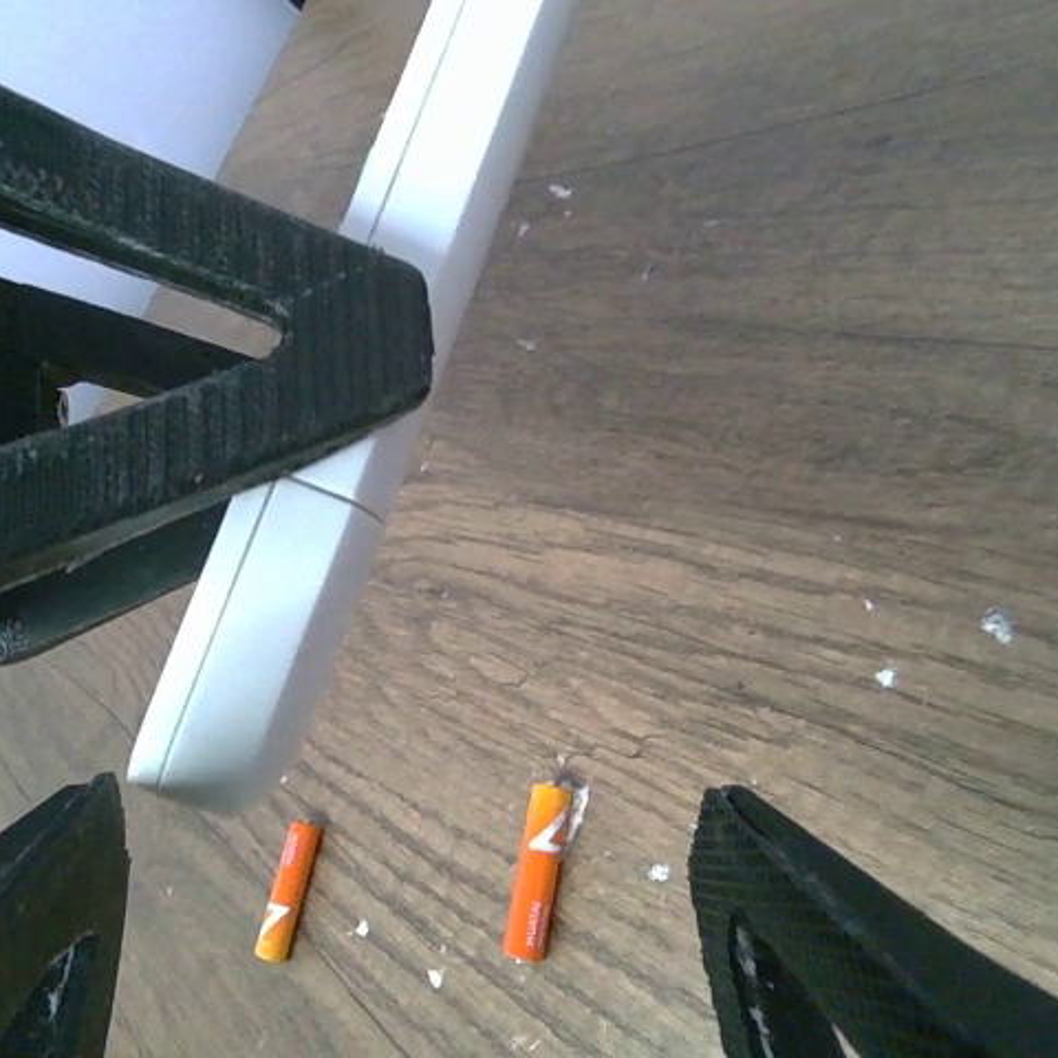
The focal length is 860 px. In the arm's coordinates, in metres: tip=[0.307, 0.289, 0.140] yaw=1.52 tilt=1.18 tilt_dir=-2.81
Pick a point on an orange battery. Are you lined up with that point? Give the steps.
Orange battery: pixel (300, 847)
Where the gripper would land if lowered vertically: (846, 963)
Error right in the picture ≈ -0.161 m
Error up in the picture ≈ 0.047 m
Picture right, in the arm's axes = (cos(yaw), sin(yaw)) = (cos(1.52), sin(1.52)) = (0.051, 0.999)
Picture up, in the arm's axes = (-sin(yaw), cos(yaw)) = (-0.999, 0.051)
Move = error right × picture right + error up × picture up = -0.161 × (0.051, 0.999) + 0.047 × (-0.999, 0.051) = (-0.055, -0.158) m
New position = tip + move = (0.307, 0.289) + (-0.055, -0.158) = (0.252, 0.131) m
Distance to move = √((-0.055)² + (-0.158)²) = 0.167 m
Lined up (within 0.02 m)? 0.167 ≥ 0.02, so no
